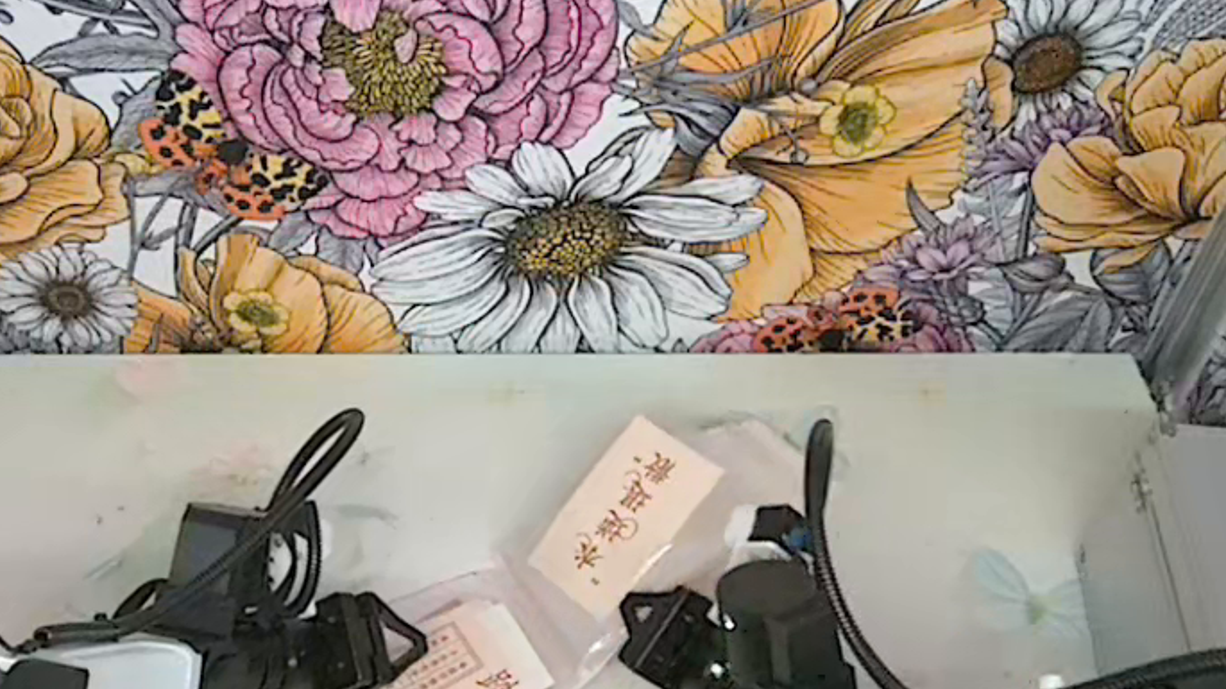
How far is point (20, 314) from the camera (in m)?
1.238
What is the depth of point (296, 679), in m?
0.891
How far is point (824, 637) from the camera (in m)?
0.773
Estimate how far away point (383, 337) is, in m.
1.260
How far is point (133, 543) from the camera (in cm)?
111.3
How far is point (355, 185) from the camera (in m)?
1.126
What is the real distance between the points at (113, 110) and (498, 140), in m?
0.306
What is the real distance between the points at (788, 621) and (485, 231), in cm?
53.4
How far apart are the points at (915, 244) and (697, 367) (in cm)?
22.7
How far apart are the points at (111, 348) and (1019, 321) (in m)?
0.842
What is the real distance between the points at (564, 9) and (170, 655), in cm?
57.5
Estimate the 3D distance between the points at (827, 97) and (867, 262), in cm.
18.0
